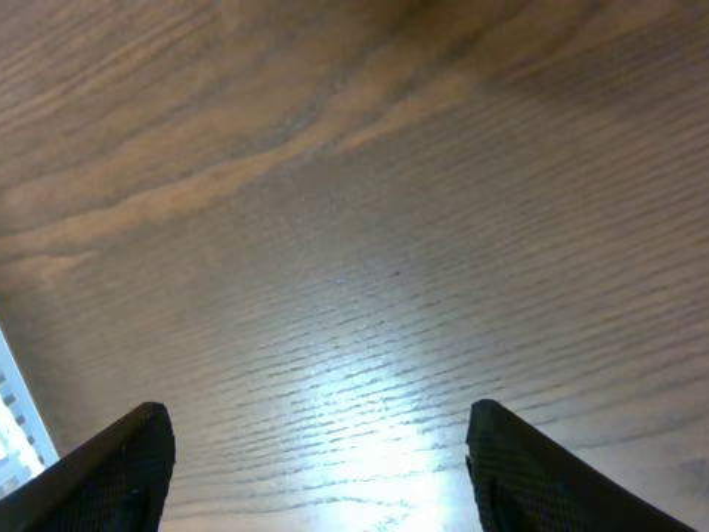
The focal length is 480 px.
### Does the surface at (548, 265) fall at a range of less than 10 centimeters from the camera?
no

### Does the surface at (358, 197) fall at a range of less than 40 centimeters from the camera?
yes

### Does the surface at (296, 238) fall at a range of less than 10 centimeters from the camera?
no

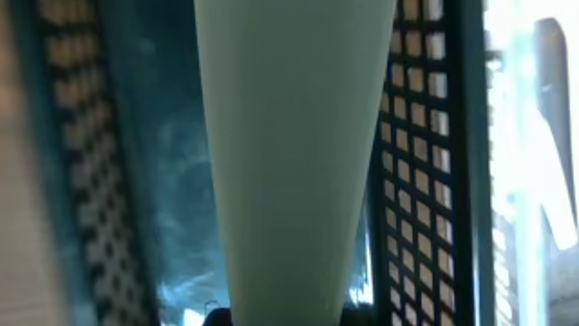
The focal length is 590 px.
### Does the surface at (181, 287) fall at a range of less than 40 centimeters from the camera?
yes

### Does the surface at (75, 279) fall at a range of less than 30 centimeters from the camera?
yes

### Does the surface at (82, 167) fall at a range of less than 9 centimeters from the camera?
no

